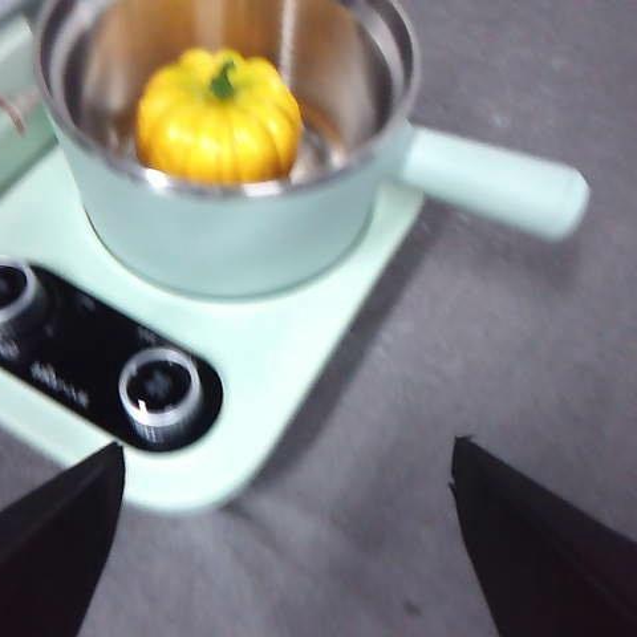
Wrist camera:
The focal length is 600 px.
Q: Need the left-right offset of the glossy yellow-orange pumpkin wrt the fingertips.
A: left: 31 millimeters
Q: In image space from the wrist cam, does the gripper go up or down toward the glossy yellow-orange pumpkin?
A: up
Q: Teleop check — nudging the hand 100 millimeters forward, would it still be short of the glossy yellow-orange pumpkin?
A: yes
